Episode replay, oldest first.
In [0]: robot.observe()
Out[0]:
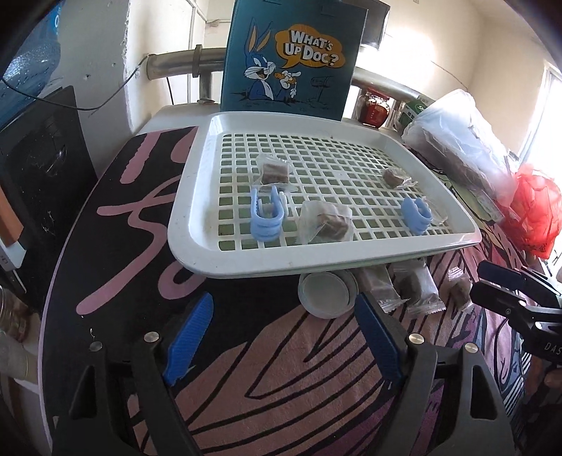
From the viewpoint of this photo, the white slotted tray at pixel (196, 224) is 133 millimeters away.
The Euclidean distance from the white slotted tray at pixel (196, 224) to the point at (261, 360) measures 93 millimeters.
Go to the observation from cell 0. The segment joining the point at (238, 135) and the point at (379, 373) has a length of 302 millimeters.
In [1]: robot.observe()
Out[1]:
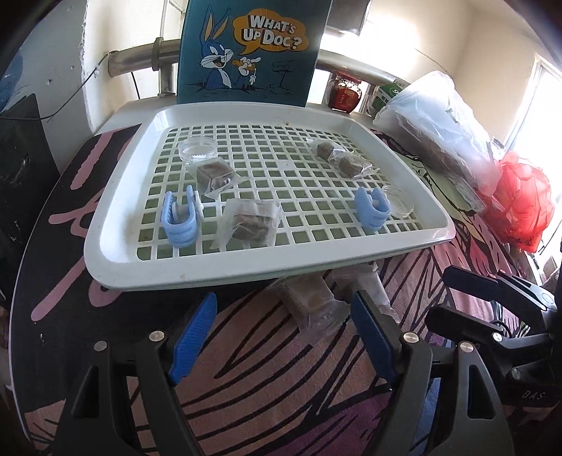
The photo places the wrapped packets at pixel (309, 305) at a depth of 118 millimeters.
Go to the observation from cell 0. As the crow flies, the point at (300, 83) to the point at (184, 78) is 633 millimeters.
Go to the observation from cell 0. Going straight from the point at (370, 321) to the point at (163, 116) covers 462 millimeters.
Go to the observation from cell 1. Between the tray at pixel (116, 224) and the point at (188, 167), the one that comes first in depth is the tray at pixel (116, 224).
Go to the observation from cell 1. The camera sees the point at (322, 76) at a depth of 462 millimeters.
